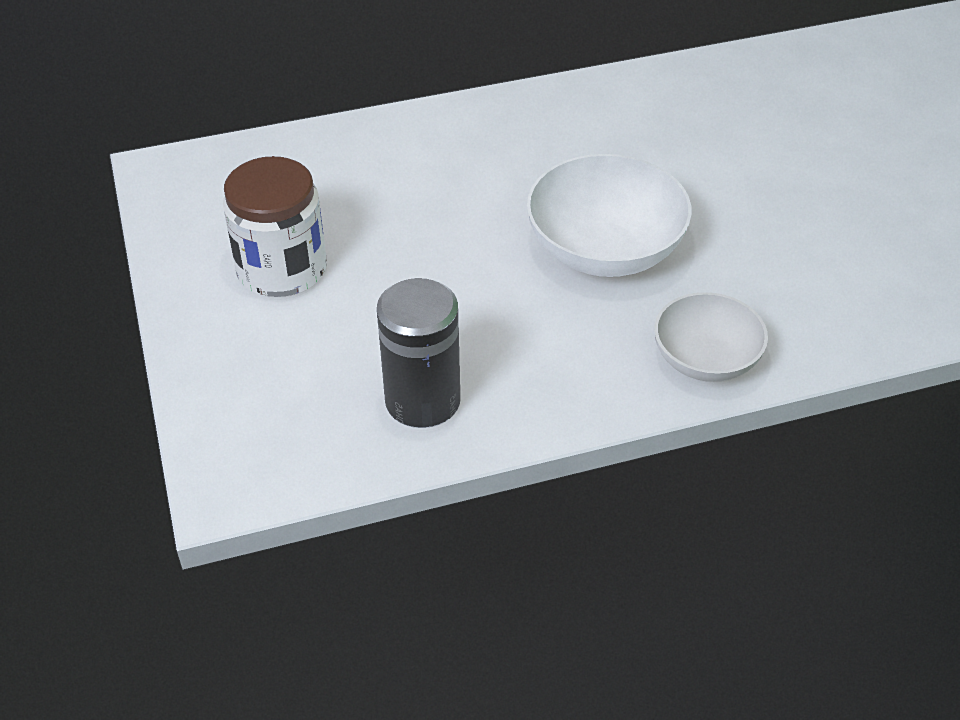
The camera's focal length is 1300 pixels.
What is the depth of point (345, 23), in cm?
273.3
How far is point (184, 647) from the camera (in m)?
1.73
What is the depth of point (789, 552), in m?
1.82
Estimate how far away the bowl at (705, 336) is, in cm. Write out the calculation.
Physical size ≈ 9.9 cm
Endpoints: (654, 330), (766, 344)
Size in pixels = sqrt((766 - 654)^2 + (344 - 330)^2) = 113 px
Depth = focal length * physical size / size in pixels = 1300 * 9.9 / 113 = 113.9 cm
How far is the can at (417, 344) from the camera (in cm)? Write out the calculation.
Physical size ≈ 13.1 cm
Endpoints: (416, 278), (420, 427)
Size in pixels = sqrt((420 - 416)^2 + (427 - 278)^2) = 149 px
Depth = focal length * physical size / size in pixels = 1300 * 13.1 / 149 = 114.3 cm
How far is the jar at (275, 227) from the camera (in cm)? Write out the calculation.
Physical size ≈ 13.0 cm
Endpoints: (262, 157), (289, 295)
Size in pixels = sqrt((289 - 262)^2 + (295 - 157)^2) = 141 px
Depth = focal length * physical size / size in pixels = 1300 * 13.0 / 141 = 119.9 cm
